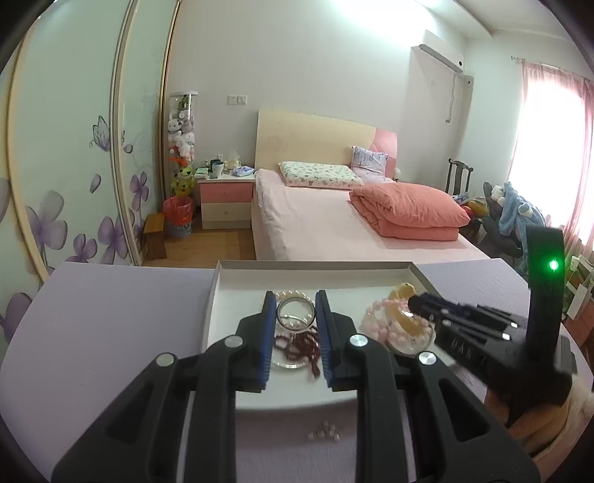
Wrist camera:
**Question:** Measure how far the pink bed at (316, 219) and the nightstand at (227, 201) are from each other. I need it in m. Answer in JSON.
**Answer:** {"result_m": 0.869}

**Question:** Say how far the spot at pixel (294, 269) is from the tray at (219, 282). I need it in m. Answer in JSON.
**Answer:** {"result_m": 0.110}

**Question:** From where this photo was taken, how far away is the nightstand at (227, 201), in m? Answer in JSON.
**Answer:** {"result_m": 1.770}

